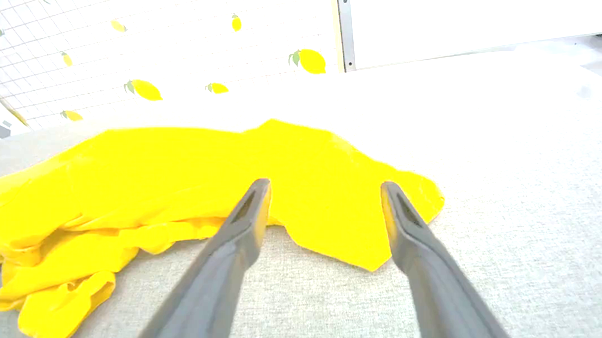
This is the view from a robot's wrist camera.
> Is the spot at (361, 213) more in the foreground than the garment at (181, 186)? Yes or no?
Yes
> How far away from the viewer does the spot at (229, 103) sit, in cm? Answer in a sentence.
Seen from the camera, the spot at (229, 103) lies at a depth of 38.6 cm.
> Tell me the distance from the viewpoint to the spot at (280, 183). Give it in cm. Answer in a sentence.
The spot at (280, 183) appears at a camera distance of 19.9 cm.
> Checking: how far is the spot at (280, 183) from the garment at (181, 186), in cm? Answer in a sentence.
The segment joining the spot at (280, 183) and the garment at (181, 186) has a length of 8.1 cm.
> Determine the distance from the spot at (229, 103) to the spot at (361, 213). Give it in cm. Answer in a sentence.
The vector from the spot at (229, 103) to the spot at (361, 213) has a length of 27.8 cm.
